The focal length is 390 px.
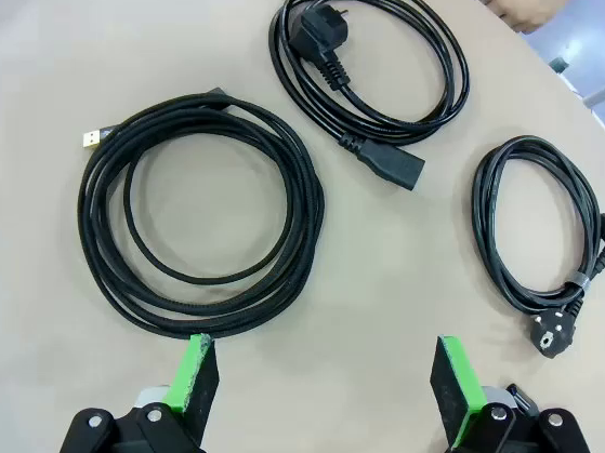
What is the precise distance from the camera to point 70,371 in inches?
8.66

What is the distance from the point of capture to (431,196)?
0.900ft

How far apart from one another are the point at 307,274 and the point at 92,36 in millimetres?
252

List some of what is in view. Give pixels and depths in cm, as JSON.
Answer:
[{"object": "gold-tipped plug", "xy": [95, 140], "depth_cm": 24.1}]

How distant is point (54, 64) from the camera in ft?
0.81

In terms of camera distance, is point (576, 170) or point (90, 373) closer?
point (90, 373)

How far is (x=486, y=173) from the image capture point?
0.27 m

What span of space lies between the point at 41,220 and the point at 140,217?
77 millimetres

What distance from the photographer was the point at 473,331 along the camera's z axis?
10.40 inches

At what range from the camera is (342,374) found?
24.6cm

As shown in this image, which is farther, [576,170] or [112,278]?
[576,170]

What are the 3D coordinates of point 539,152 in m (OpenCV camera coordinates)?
(0.205, -0.066, 0.291)

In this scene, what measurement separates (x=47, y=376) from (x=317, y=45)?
0.30 m

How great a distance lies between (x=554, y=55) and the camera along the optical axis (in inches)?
57.43

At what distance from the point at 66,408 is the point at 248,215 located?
0.619 ft

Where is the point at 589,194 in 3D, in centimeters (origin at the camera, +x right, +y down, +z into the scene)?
(26.5, -3.2, 29.2)

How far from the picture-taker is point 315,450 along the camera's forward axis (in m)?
0.24

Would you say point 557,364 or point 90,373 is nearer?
point 90,373
